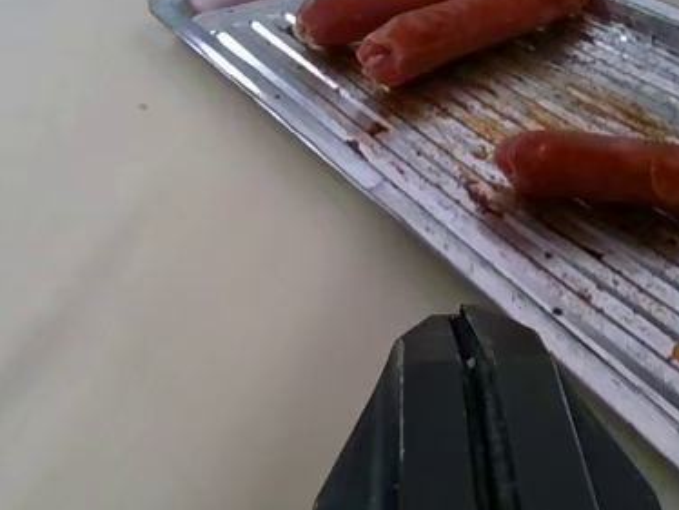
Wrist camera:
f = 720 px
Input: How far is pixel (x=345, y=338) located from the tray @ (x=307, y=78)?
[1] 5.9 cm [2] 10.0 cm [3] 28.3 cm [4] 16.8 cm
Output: 2
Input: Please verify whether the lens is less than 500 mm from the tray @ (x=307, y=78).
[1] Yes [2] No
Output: 1
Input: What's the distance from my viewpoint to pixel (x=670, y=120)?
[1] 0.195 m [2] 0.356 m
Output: 1
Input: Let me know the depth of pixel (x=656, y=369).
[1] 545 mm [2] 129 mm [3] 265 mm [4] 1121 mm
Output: 2
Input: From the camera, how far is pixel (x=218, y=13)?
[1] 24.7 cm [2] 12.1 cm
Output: 1
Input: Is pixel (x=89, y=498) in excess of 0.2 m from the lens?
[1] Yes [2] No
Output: 2
